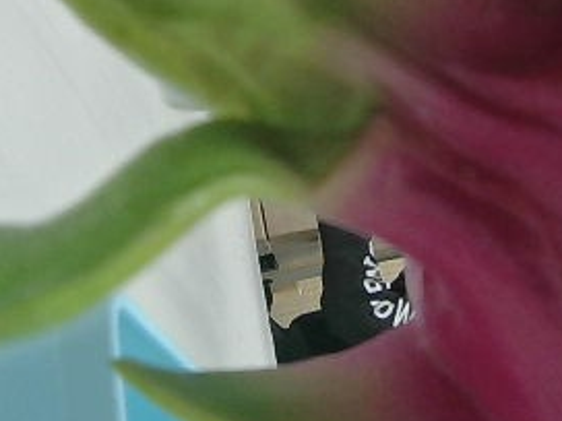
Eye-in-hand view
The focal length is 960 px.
**depth from camera for pixel [482, 182]
Measure in centimetres. Return JSON.**
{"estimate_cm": 9.7}

**Let me know the depth of pixel [129, 306]. Measure in centimetres. Return JSON.**
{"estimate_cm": 26.0}

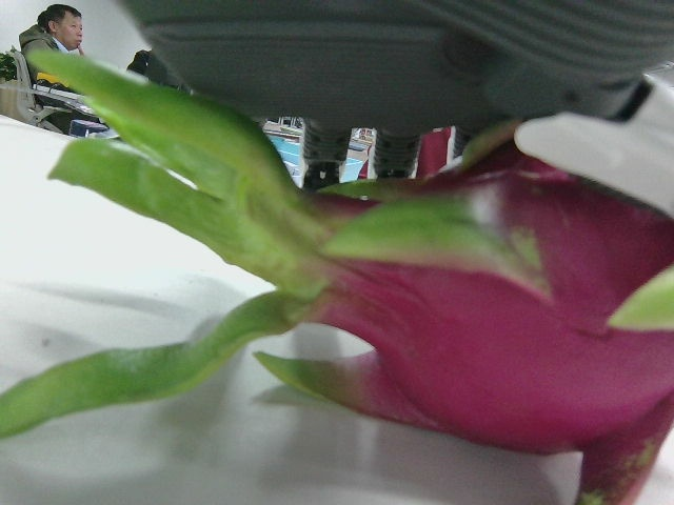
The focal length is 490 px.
**depth from camera for the fruit @ [496, 357]
Measure in centimetres. Return JSON.**
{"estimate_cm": 11.4}

**Let me know the depth of pixel [528, 173]. Measure in centimetres. Return JSON.**
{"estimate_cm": 9.9}

